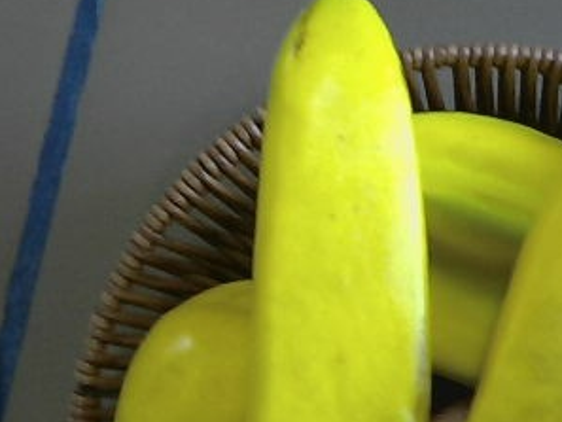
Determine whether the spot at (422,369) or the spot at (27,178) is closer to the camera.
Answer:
The spot at (422,369).
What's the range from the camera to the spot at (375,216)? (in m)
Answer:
0.181m.
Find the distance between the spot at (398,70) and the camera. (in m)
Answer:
0.193m.
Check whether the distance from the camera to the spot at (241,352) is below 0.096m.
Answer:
Nope.
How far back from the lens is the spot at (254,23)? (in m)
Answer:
0.302m.
